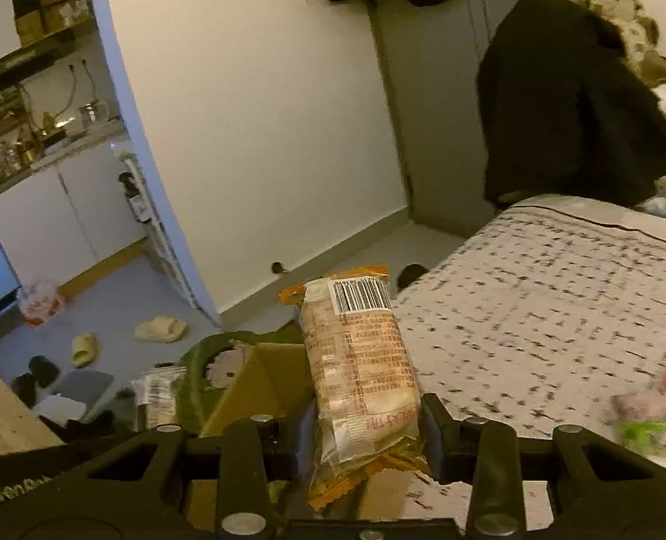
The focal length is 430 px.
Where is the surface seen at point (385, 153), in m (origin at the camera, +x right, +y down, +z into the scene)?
(0.201, -0.463, 1.664)

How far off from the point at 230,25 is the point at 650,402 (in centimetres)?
139.3

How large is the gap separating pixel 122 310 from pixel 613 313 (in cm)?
187.8

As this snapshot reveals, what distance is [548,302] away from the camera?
0.47 meters

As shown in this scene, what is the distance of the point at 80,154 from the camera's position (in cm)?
201.4

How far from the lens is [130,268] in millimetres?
2187

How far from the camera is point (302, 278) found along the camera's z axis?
1.56 m

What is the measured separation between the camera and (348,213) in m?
1.65

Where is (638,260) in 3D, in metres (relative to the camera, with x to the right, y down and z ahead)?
(0.404, -0.019, 0.471)

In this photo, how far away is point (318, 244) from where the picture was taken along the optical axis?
160.1 cm

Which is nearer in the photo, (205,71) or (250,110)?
(205,71)

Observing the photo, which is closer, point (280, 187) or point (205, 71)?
point (205, 71)

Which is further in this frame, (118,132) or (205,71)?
(118,132)

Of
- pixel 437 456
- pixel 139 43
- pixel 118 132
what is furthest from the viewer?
pixel 118 132

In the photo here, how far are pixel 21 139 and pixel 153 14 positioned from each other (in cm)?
170.6

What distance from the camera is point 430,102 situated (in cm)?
145.5

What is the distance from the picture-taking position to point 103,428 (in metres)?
1.12

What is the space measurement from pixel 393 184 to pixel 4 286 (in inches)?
100.29

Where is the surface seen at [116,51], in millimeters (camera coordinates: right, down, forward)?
(-646, -649, 1040)

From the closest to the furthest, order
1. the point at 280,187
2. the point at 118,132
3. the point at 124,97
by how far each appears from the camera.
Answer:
the point at 124,97 < the point at 280,187 < the point at 118,132

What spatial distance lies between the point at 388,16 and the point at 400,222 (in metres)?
0.84

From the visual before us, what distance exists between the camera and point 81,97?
2.28m

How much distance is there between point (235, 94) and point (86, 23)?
1605mm
